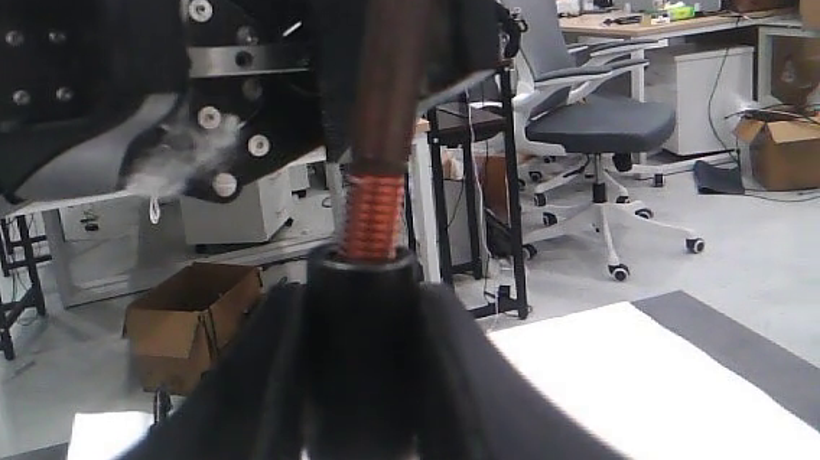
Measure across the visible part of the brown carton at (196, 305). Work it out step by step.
True size ≈ 43.8 cm
Opposite edges: (136, 374), (233, 265)
Apparent size = √((233 − 136)² + (374 − 265)²) = 146 px
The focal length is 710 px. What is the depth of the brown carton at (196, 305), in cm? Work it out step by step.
Distance = focal length × true size ÷ apparent size = 710 × 43.8 ÷ 146 = 213.0 cm
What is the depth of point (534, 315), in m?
2.26
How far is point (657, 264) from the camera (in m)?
2.48
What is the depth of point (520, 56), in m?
2.45
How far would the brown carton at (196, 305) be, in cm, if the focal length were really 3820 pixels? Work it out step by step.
Distance = focal length × true size ÷ apparent size = 3820 × 43.8 ÷ 146 = 1146.0 cm
